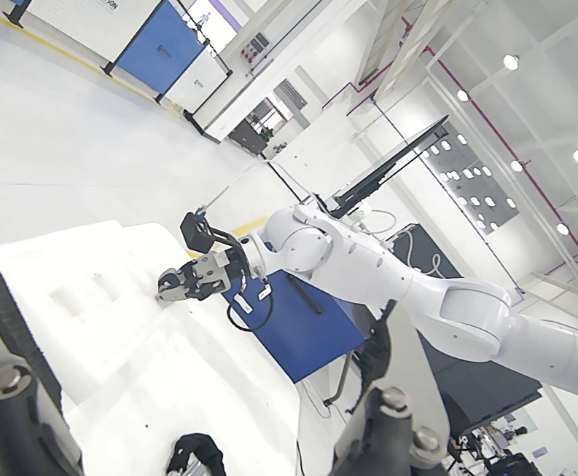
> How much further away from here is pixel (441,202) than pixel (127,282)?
733 centimeters
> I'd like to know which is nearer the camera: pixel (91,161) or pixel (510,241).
pixel (91,161)
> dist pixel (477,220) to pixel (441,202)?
91 centimeters
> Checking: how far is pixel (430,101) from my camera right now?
810 centimeters
